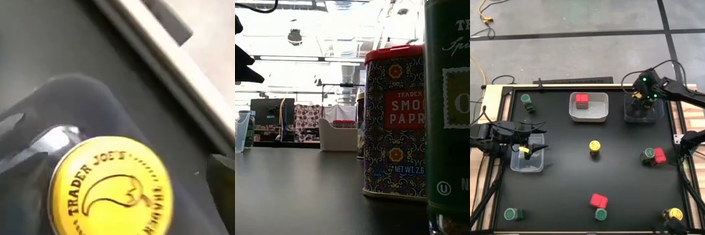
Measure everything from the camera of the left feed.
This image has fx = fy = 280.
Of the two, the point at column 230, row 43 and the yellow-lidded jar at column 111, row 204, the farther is the point at column 230, row 43.
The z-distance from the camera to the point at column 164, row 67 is 24.6 cm.
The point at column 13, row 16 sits 23.9 cm from the camera.
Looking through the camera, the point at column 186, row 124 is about 25.4 cm away.
